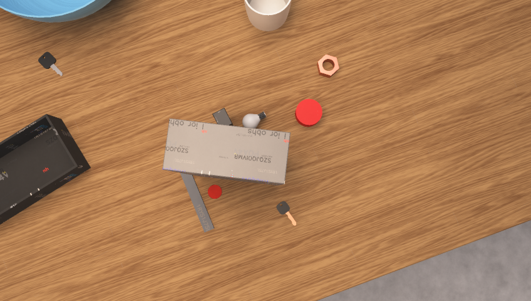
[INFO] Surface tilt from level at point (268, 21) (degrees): 89
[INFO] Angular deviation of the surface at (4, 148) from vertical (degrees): 0
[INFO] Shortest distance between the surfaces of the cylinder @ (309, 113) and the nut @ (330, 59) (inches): 2
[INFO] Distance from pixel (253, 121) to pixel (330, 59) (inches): 7
